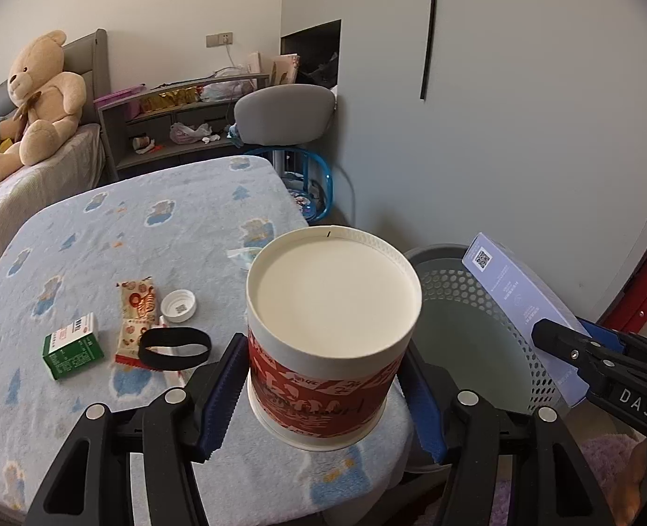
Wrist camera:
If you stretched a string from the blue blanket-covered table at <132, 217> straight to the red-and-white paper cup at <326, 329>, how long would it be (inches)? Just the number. 19.6
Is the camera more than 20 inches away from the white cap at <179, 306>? nope
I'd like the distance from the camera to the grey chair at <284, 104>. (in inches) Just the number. 32.7
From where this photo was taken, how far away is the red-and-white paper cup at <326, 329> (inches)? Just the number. 2.9
